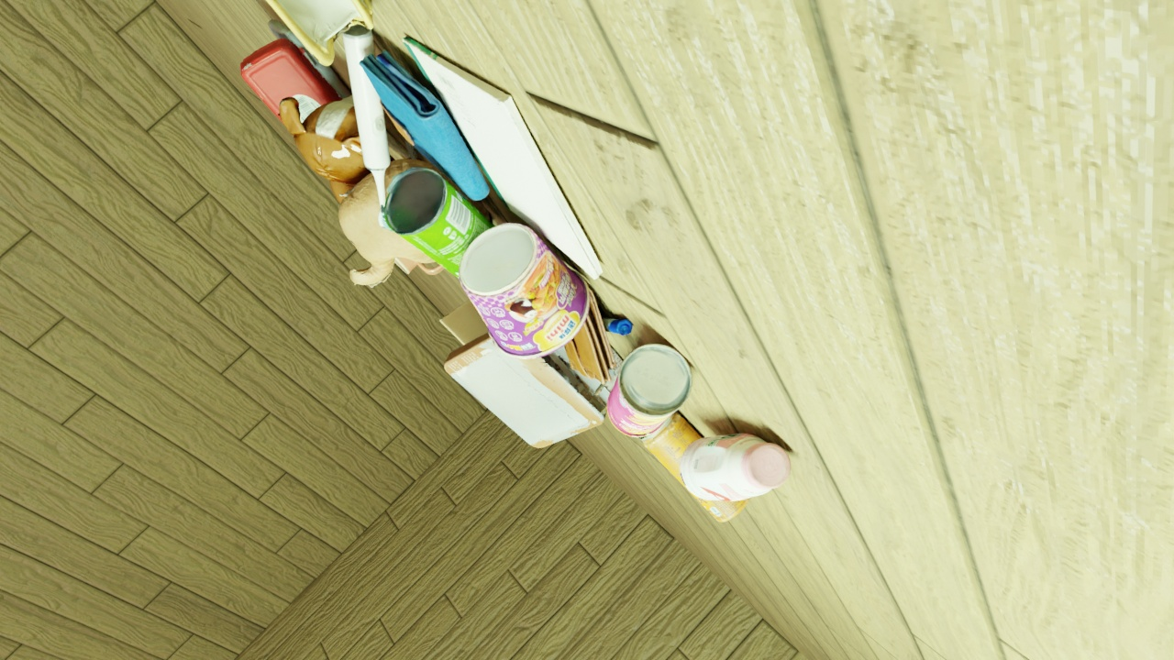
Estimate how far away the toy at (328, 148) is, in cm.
97.8
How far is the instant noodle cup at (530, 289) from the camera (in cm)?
81.0
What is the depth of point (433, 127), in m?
0.74
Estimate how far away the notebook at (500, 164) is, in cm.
70.8
